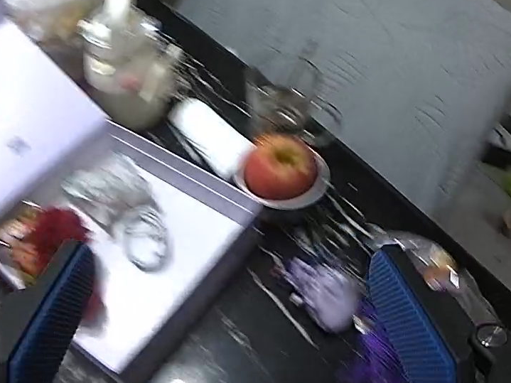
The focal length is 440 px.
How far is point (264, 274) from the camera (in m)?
0.44
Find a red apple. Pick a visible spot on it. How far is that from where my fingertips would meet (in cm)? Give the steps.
Where the fingertips would meet: pixel (226, 243), depth ≈ 13.1 cm
Red apple: pixel (278, 163), depth ≈ 44.6 cm
Ahead = object depth - fingertip depth = 44.6 - 13.1 = 31.5 cm
Right of the fingertips ≈ 5.3 cm
Down from the fingertips ≈ 0.0 cm
Total distance = √(ahead² + right² + down²) = √(31.5² + 5.3² + 0.0²) = 31.9 cm
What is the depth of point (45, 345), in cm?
8.1
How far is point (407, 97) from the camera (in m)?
0.60
